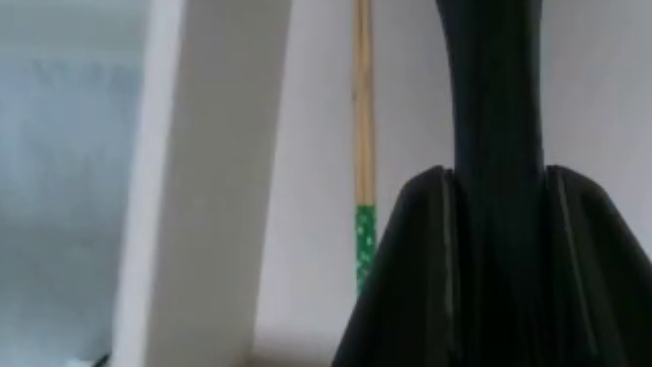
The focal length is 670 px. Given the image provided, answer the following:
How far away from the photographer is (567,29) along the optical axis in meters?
0.442

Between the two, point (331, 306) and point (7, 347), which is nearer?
point (331, 306)

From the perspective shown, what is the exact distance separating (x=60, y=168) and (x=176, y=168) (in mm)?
749

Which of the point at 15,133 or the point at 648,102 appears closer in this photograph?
the point at 648,102

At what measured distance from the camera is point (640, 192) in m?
0.425

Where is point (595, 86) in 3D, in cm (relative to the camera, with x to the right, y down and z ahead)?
(18.6, -6.8, 43.7)

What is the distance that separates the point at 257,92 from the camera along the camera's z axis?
46.3 cm

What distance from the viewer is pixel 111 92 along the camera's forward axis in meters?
1.043

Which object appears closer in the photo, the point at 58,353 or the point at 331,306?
the point at 331,306

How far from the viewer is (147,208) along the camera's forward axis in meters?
0.375

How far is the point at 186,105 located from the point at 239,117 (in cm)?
6.2

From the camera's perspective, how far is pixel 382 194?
1.566ft

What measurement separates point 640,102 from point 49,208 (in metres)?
0.895

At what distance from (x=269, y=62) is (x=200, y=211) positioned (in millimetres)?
121

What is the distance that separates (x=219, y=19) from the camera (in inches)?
15.86

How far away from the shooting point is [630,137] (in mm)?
429

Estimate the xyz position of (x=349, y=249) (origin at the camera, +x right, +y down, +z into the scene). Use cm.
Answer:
(1.9, 4.9, 49.0)

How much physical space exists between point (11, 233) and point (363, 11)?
31.29 inches

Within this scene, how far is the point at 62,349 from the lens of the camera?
1052 mm

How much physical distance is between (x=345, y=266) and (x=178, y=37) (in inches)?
8.01

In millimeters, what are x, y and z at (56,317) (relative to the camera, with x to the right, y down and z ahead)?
(-388, 198, 1058)
